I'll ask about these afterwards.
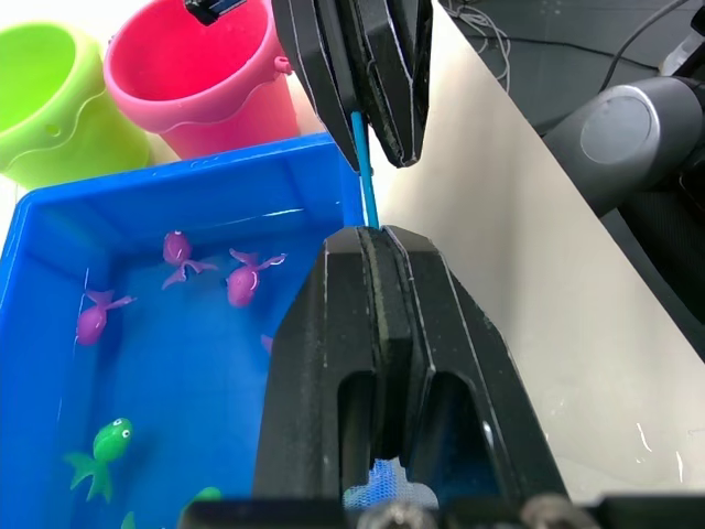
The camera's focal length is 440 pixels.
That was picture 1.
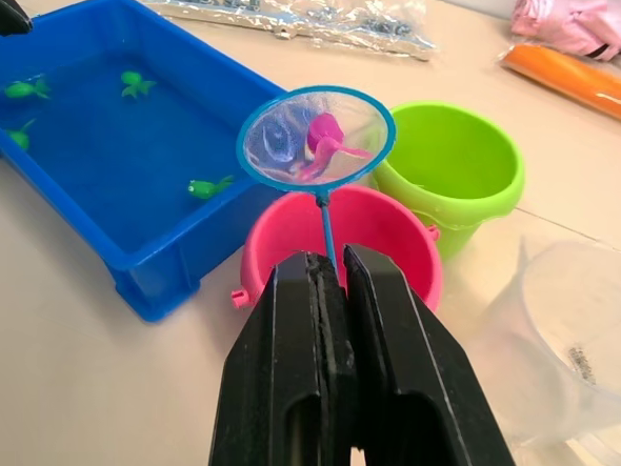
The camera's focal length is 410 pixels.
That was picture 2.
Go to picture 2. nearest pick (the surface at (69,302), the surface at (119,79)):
The surface at (69,302)
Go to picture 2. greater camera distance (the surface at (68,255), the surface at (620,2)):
The surface at (620,2)
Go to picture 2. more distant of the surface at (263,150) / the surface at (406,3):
The surface at (406,3)
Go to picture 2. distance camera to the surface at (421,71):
20.8 inches
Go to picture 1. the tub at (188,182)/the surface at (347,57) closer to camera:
The surface at (347,57)
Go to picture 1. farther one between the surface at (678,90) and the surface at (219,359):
The surface at (678,90)
